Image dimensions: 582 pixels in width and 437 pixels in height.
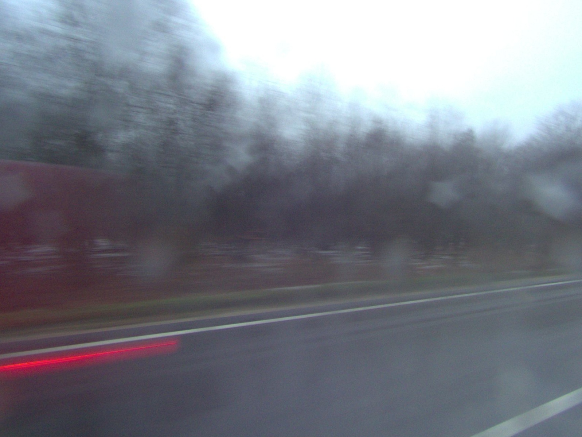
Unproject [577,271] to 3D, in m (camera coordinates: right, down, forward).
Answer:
(9.55, 1.71, 11.70)

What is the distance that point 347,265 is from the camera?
46.9 ft

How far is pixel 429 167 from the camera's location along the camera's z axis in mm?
19803

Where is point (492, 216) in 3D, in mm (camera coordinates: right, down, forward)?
(10597, -109, 18629)

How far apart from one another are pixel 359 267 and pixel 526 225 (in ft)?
69.6

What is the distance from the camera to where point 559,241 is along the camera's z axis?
28966 millimetres

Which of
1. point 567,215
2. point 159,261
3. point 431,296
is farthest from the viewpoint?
point 567,215

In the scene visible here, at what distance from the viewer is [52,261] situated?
5.96 feet

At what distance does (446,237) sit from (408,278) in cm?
1448

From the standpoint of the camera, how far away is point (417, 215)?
63.6ft

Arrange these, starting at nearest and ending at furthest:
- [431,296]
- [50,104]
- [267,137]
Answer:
[50,104] < [431,296] < [267,137]

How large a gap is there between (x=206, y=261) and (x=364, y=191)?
15.7m

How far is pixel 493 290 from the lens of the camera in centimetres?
813

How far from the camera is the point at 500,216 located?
18.5 meters

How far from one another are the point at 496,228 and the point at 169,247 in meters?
19.5

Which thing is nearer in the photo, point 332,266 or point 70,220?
point 70,220

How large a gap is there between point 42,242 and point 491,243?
19990 millimetres

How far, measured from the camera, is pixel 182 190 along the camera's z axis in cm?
228

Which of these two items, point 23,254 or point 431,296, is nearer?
point 23,254

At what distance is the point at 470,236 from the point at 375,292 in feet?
43.1

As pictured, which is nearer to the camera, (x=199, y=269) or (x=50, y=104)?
(x=50, y=104)

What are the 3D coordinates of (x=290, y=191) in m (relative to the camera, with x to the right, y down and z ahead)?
(-0.01, -1.03, 14.28)

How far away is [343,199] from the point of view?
716 inches
